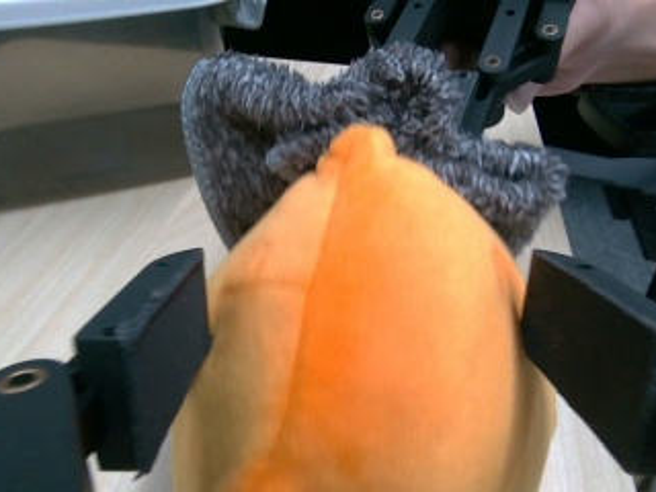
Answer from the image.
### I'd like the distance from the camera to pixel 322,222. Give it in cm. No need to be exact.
9 centimetres

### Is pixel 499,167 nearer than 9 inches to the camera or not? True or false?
True

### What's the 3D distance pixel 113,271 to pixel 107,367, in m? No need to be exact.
0.22 metres

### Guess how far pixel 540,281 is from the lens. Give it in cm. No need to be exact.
9 centimetres

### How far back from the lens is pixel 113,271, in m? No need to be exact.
0.26 metres

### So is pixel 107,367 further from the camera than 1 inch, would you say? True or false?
True

